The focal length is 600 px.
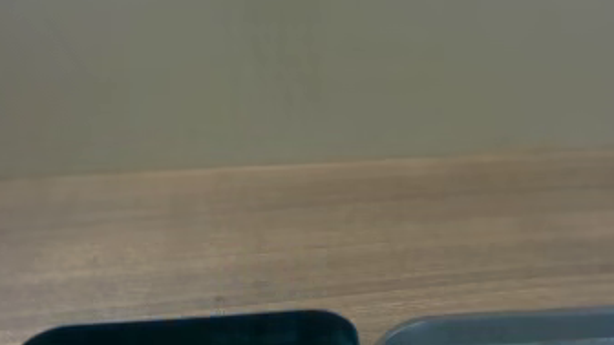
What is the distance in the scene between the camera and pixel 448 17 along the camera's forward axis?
1.847 feet

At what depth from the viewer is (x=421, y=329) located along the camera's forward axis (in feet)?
1.157

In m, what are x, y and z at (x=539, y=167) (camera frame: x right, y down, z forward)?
(0.234, -0.005, 0.588)

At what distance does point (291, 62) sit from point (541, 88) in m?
0.252

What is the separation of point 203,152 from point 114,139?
0.293 feet

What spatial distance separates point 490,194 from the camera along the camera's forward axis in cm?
54.0

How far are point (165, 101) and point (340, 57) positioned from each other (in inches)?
6.91

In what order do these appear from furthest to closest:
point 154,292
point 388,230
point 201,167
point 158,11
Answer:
point 201,167 → point 158,11 → point 388,230 → point 154,292

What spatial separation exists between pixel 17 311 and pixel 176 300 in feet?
0.367

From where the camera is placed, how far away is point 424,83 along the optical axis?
1.933 feet

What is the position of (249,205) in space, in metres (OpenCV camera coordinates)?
(-0.052, 0.031, 0.546)

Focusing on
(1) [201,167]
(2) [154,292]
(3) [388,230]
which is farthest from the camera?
(1) [201,167]

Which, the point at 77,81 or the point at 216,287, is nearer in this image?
the point at 216,287

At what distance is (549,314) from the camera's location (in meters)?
0.354

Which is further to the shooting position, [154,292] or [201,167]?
[201,167]

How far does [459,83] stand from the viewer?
590 mm

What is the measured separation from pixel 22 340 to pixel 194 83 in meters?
0.288

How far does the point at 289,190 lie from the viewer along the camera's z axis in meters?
0.569

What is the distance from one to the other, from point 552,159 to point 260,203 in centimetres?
30.1

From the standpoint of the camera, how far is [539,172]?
575 mm

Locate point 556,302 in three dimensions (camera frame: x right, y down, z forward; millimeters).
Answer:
(170, 88, 391)

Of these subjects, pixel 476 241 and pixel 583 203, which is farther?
pixel 583 203

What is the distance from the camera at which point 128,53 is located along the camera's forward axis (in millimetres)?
570
